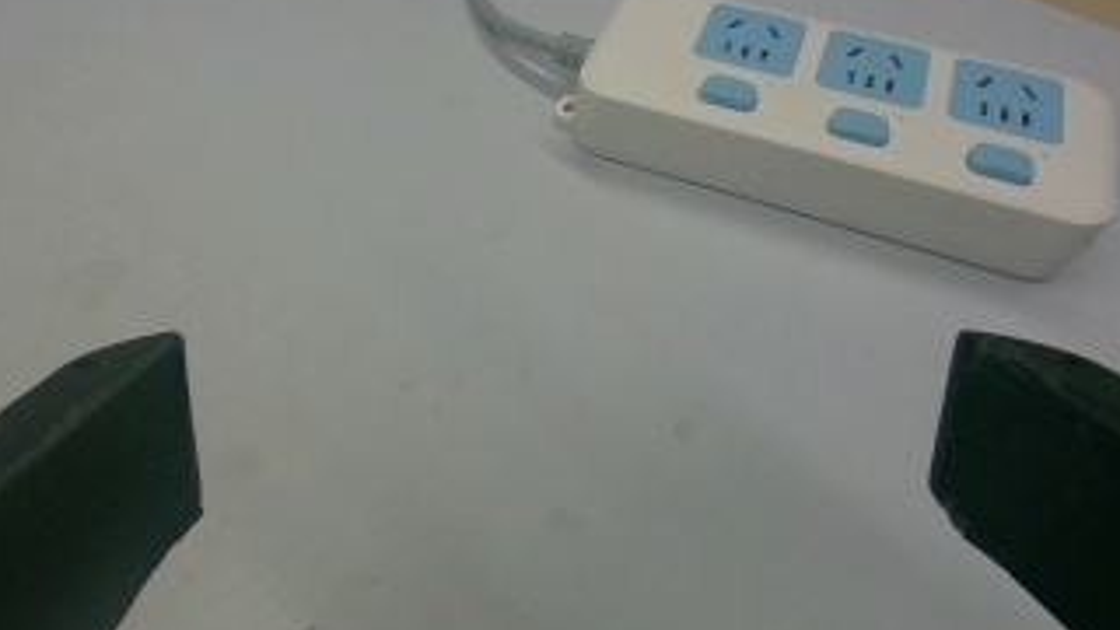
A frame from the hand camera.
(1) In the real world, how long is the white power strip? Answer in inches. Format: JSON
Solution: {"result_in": 6}
